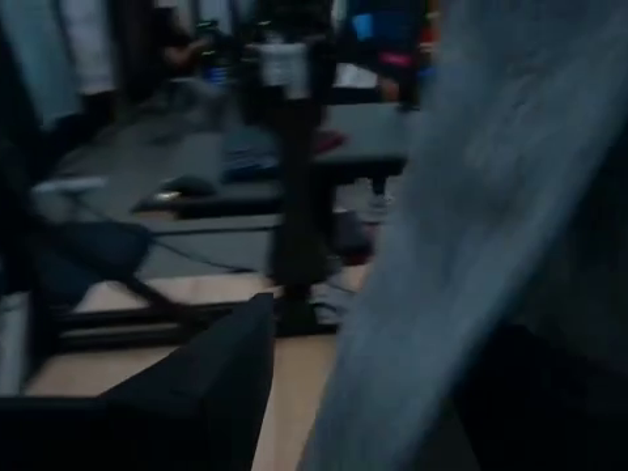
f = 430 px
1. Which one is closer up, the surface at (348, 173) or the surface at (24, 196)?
The surface at (24, 196) is closer to the camera.
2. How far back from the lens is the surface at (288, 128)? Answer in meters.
It's 0.413 m away.
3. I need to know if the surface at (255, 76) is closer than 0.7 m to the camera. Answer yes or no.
yes
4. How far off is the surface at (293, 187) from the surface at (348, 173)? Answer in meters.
About 0.495 m.
